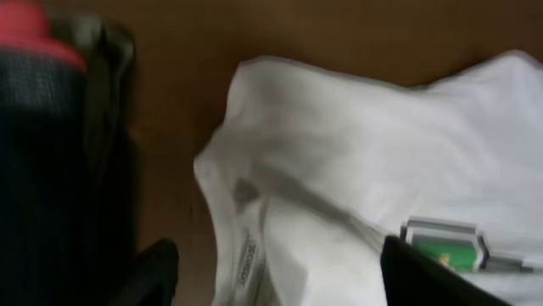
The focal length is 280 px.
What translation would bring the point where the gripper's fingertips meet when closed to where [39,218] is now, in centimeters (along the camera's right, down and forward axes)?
(-12.8, 0.2, 5.5)

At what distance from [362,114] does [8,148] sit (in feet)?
0.877

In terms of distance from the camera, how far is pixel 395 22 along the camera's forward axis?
12.02 inches

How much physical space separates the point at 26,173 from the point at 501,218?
371 mm

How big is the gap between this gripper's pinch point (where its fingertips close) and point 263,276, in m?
0.139

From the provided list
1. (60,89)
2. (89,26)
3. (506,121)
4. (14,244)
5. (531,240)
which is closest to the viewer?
(14,244)

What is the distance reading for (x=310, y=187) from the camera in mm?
251

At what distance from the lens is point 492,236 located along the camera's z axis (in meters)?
0.251

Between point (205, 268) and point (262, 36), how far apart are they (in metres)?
0.232

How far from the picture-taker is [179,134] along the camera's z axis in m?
0.258

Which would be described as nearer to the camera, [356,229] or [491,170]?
[356,229]

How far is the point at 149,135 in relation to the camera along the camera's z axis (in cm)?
25.6

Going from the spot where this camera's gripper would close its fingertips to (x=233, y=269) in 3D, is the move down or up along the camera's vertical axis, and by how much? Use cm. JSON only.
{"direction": "down", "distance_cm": 6.0}

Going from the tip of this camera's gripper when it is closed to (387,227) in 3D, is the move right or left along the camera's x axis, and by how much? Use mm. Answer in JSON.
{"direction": "right", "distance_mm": 103}

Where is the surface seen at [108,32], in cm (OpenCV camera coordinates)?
(-14.7, -10.7, 24.2)

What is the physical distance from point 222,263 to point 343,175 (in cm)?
13.1

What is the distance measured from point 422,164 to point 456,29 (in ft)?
0.555

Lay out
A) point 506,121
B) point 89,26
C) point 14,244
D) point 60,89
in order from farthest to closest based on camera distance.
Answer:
1. point 506,121
2. point 89,26
3. point 60,89
4. point 14,244

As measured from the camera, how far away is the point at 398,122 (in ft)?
0.892

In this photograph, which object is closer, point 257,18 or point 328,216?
point 328,216

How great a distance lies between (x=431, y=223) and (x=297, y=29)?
0.234m

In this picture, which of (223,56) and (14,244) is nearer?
(14,244)

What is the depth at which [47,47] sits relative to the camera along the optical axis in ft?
0.552

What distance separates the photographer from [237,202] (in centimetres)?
23.7

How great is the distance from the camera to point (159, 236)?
234mm

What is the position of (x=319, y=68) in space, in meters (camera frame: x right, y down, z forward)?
(0.047, -0.088, 0.284)

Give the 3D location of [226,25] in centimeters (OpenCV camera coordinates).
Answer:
(-5.0, -13.6, 29.1)
